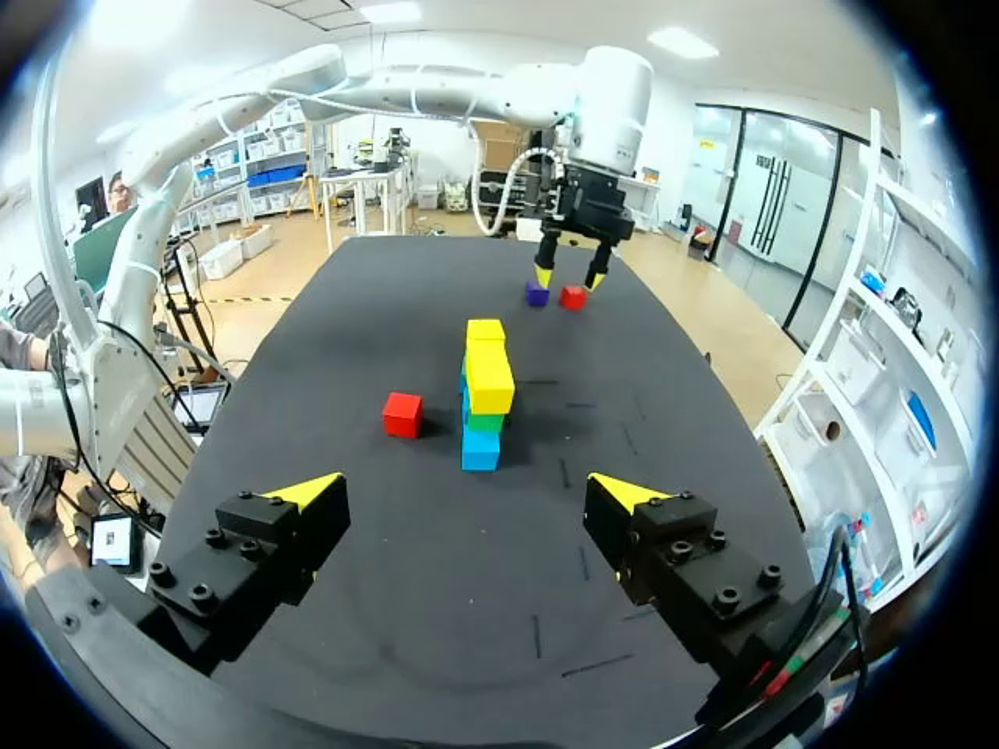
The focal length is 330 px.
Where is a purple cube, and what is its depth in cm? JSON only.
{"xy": [536, 292], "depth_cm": 50.6}
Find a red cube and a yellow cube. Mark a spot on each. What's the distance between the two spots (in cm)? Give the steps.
Red cube: at (403, 409), depth ≈ 29.6 cm
Yellow cube: at (490, 375), depth ≈ 25.1 cm
Offset across the image ≈ 8.5 cm
Depth offset = 29.6 - 25.1 = 4.5 cm
Distance = √(offset across the image² + depth offset²) = √(8.5² + 4.5²) = 9.6 cm
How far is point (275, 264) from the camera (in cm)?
239.2
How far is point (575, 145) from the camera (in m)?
0.358
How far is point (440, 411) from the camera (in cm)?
33.7
